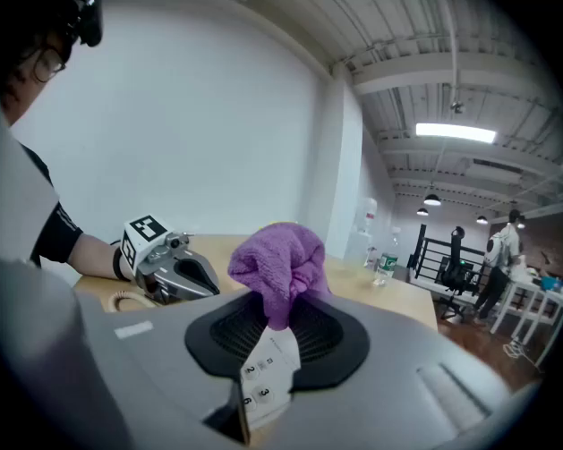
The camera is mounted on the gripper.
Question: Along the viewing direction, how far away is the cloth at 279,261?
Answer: 8.3 cm.

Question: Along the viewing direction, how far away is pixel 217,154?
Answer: 72.7 cm.

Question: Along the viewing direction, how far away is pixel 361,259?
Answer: 51.0 cm.

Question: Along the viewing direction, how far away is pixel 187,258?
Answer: 21.2 cm.

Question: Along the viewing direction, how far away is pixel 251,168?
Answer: 89.0 cm.

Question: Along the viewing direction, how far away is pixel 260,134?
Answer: 86.4 cm.

